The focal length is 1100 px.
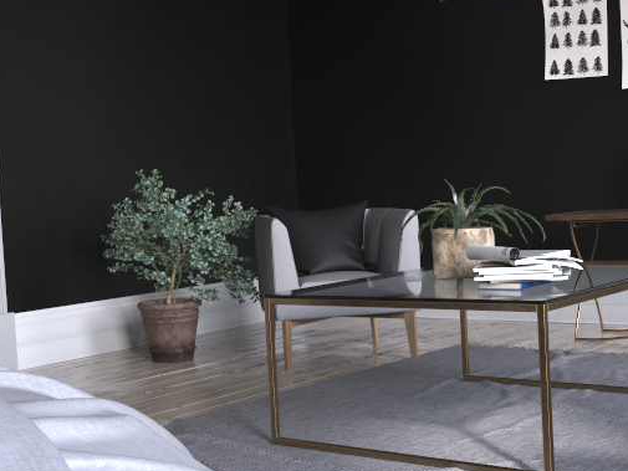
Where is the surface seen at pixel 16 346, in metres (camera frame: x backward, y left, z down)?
(-6.20, 1.71, 0.64)

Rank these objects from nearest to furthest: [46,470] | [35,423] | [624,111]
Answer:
[46,470] → [35,423] → [624,111]

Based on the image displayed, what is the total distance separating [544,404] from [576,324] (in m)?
3.06

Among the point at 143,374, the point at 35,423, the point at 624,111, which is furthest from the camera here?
the point at 624,111

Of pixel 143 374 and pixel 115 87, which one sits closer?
pixel 143 374

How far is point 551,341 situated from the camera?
6413 mm

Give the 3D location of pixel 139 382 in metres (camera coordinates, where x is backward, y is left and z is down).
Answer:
(-5.63, 0.90, 0.76)

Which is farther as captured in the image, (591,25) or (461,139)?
(461,139)

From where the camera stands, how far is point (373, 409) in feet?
15.3

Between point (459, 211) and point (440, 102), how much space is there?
346cm

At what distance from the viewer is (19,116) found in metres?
6.28

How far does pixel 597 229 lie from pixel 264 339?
6.92 feet

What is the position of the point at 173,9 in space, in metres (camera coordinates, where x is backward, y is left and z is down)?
(-7.34, 0.94, -1.51)

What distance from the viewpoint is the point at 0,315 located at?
239 inches

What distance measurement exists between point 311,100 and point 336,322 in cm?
170

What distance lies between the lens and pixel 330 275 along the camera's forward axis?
5992 millimetres

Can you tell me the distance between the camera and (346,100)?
807 cm

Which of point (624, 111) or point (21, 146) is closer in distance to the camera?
point (21, 146)

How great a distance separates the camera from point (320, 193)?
826cm

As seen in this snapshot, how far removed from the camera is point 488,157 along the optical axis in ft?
24.4

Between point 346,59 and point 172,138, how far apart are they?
4.99 ft

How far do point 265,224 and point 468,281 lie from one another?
1.99 m

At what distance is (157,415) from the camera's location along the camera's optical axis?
4.74 metres
